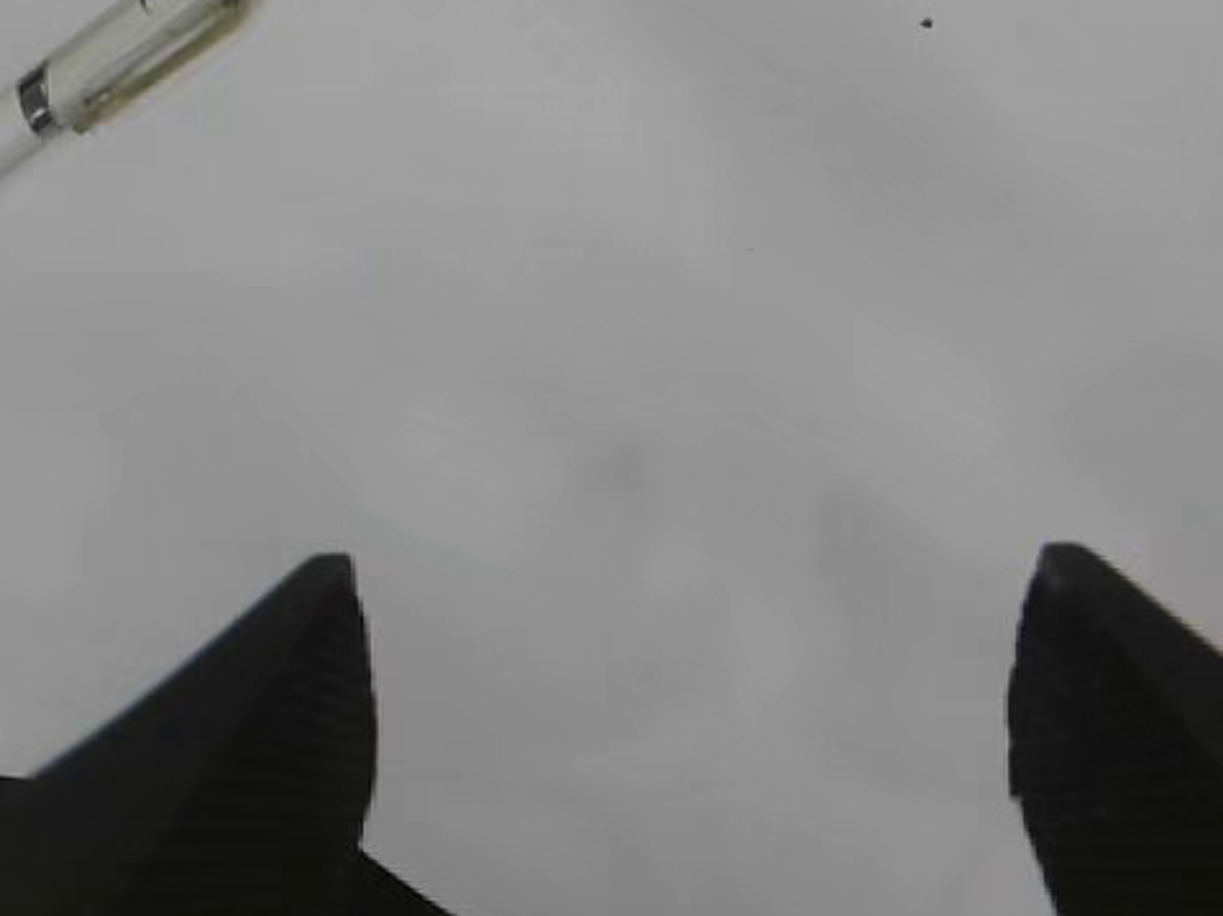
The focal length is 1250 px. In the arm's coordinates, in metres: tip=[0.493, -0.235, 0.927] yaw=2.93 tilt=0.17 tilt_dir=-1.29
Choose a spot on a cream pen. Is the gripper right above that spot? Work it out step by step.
Cream pen: at (78, 52)
Where the gripper would land: (726, 265)
Offset right in the picture ~ -0.125 m
Offset up in the picture ~ 0.041 m
Picture right, in the arm's axes = (cos(yaw), sin(yaw)) = (cos(2.93), sin(2.93)) = (-0.978, 0.210)
Picture up, in the arm's axes = (-sin(yaw), cos(yaw)) = (-0.210, -0.978)
Move = offset right * picture right + offset up * picture up = -0.125 * (-0.978, 0.210) + 0.041 * (-0.210, -0.978) = (0.114, -0.066) m
Goal = tip + move = (0.493, -0.235) + (0.114, -0.066) = (0.607, -0.301) m
Distance to move = sqrt(0.114**2 + (-0.066)**2) = 0.132 m
Lined up (within 0.02 m)? 0.132 >= 0.02, so no
